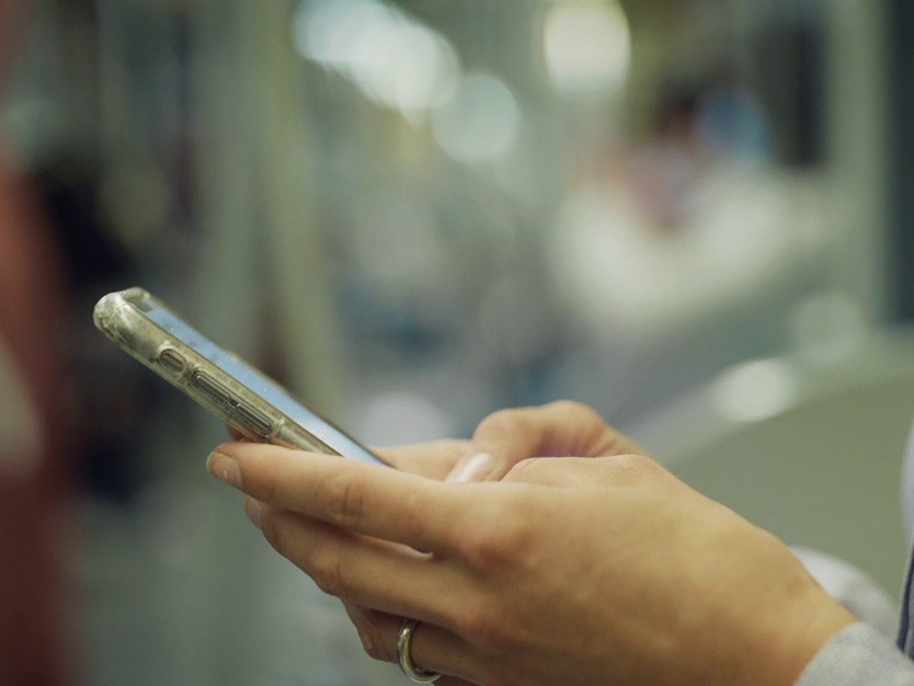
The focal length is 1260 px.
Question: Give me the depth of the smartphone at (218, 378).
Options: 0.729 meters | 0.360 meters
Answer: 0.360 meters

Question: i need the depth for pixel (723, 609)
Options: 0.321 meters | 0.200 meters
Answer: 0.321 meters

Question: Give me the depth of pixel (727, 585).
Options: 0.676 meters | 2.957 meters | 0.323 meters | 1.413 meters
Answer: 0.323 meters

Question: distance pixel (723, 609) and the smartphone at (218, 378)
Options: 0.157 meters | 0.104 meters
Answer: 0.157 meters

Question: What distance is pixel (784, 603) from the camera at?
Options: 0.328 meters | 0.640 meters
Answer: 0.328 meters

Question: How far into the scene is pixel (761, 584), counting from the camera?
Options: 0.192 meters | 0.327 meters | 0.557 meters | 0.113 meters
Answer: 0.327 meters

